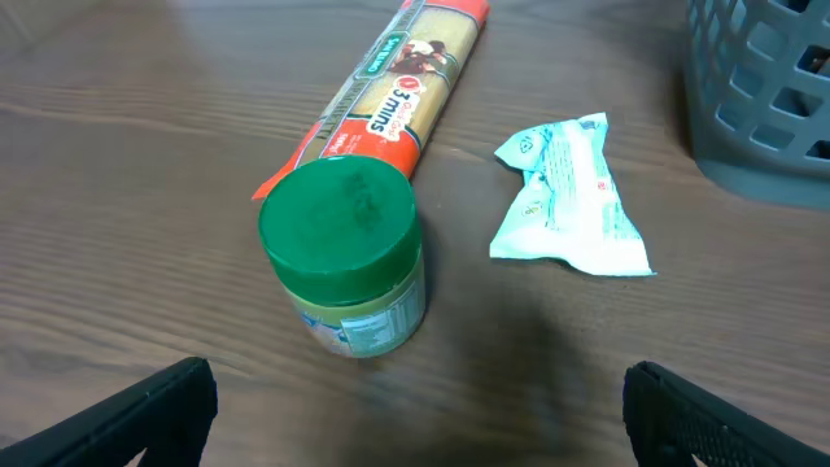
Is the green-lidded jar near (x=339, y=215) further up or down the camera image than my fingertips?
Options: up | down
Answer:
up
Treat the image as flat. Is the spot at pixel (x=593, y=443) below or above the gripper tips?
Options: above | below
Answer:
below
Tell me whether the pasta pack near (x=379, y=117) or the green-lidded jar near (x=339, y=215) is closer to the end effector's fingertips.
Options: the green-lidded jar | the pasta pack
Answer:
the green-lidded jar
